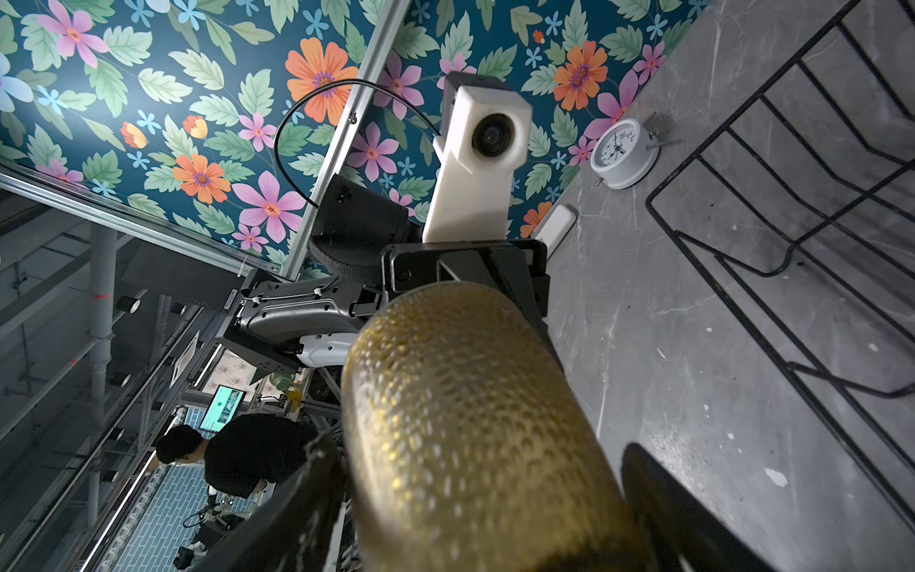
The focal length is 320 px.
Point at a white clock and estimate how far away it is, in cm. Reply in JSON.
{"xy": [625, 154], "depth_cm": 44.5}
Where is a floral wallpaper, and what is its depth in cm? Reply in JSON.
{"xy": [198, 99], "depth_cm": 53.0}
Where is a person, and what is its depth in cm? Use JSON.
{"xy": [248, 455], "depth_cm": 217.9}
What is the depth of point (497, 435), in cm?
6.7
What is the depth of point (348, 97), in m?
0.525
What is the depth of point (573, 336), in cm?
47.0
